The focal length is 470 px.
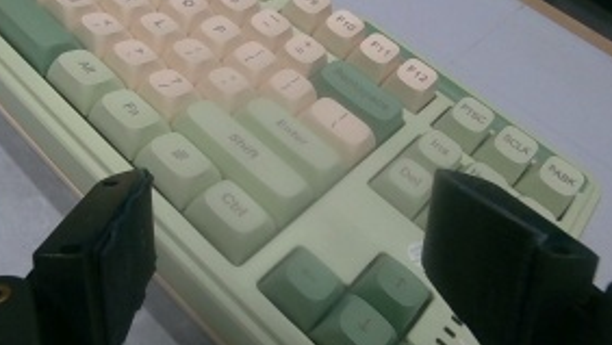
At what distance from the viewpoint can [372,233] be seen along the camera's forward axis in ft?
0.50

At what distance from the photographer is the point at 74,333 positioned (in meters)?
0.07

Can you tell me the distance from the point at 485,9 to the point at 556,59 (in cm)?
6.2

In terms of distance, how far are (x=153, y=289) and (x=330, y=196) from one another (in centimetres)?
6.4

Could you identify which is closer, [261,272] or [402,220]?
[261,272]

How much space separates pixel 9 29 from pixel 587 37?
17.00 inches

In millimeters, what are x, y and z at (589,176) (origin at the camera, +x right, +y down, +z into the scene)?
(113, 2, 203)

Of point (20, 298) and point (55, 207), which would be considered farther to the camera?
point (55, 207)

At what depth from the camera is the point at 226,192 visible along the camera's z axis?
0.14 meters

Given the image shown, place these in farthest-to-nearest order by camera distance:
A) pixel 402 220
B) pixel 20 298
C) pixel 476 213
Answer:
pixel 402 220
pixel 476 213
pixel 20 298

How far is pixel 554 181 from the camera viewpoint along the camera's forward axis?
180mm

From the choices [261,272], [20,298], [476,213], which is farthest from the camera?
[261,272]

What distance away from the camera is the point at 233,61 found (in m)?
0.18

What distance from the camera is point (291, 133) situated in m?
0.16

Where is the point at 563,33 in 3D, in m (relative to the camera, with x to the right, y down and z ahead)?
(0.193, -0.105, 0.384)

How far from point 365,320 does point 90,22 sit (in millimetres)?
138

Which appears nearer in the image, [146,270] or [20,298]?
[20,298]

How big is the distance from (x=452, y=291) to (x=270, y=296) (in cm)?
5.2

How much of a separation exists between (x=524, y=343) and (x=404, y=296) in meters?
0.06

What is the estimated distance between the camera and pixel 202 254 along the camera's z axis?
0.424 ft

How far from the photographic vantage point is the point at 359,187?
0.534 ft

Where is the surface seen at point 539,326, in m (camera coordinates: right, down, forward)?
(0.035, 0.024, 0.075)

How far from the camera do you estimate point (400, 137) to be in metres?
0.18
